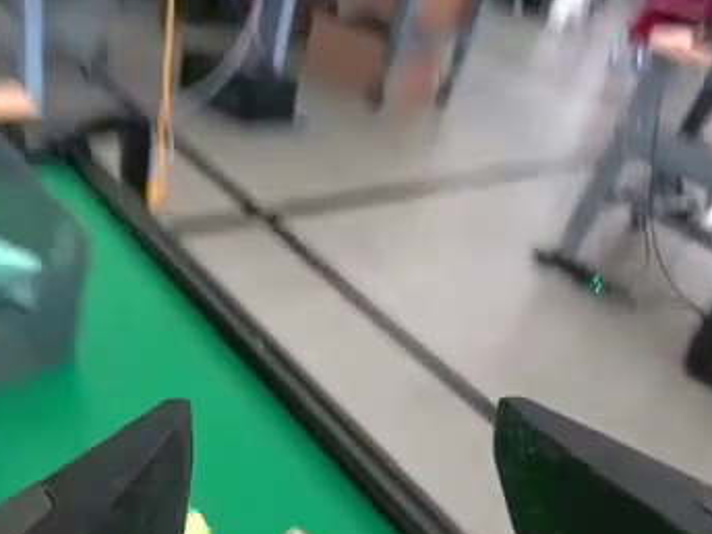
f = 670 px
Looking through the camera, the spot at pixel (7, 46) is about 295.7 centimeters away.
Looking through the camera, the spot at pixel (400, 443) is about 159.3 centimeters away.
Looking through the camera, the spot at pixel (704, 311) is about 254.2 centimeters away.
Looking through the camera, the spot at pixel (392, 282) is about 221.2 centimeters away.
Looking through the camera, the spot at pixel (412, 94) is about 381.5 centimeters away.
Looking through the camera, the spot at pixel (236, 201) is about 243.2 centimeters away.
